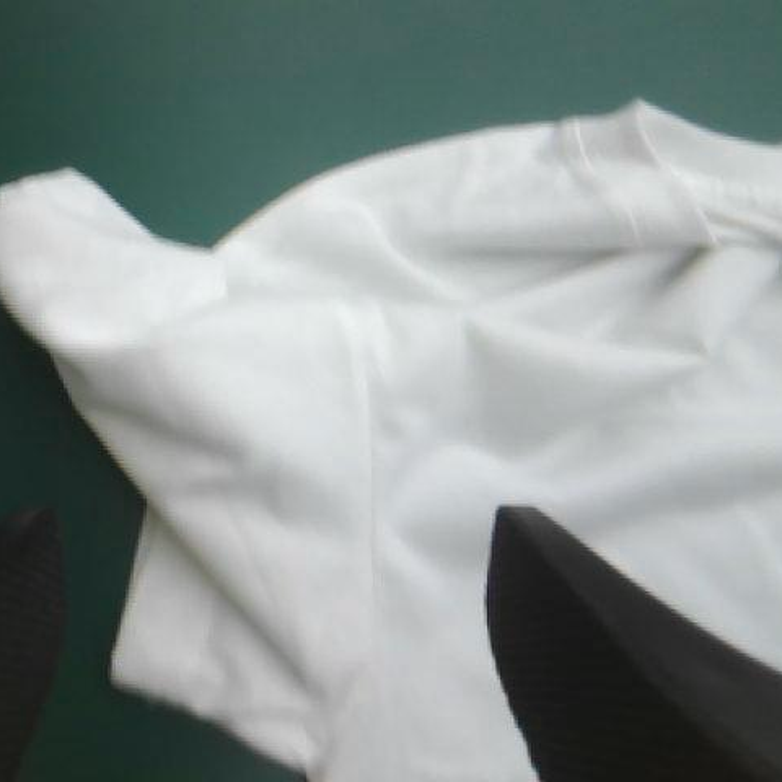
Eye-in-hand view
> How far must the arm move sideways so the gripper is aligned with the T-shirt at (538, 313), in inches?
Right: 3 in
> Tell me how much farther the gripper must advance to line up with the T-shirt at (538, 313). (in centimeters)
About 15 cm
